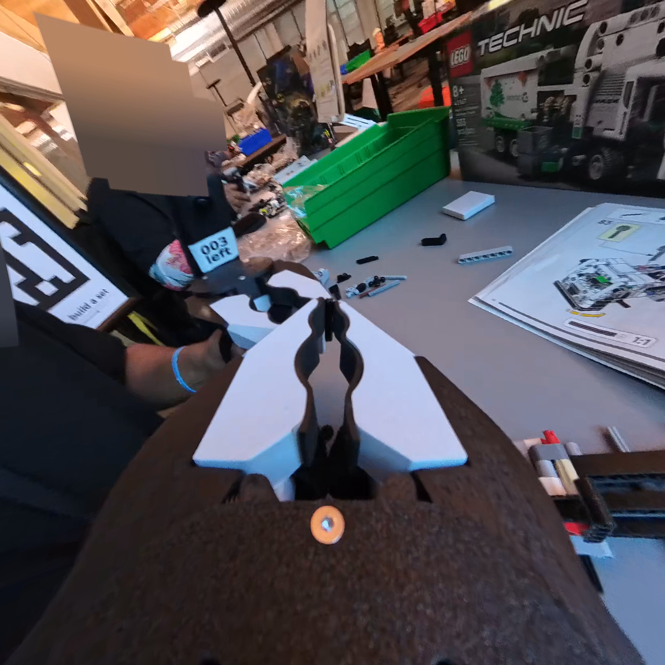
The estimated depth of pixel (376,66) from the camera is 2.863 m.
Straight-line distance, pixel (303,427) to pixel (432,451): 0.032 m.
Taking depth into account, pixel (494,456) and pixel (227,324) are 0.157 m apart.
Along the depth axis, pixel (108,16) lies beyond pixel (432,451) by 4.189 m.
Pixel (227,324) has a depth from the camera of 0.177 m.
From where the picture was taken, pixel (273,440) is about 0.068 m away.
